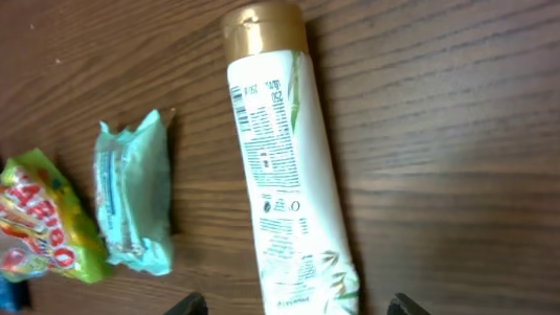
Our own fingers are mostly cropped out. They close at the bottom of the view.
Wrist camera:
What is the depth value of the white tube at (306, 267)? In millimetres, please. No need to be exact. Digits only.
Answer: 203
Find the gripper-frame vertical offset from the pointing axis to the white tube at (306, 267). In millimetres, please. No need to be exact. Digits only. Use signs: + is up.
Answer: -57
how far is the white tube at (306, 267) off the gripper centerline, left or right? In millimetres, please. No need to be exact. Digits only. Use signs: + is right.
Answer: +6
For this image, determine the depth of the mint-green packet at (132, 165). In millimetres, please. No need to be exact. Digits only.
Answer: 238
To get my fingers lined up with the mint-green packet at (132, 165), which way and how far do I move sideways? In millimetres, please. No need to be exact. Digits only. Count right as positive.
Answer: -115
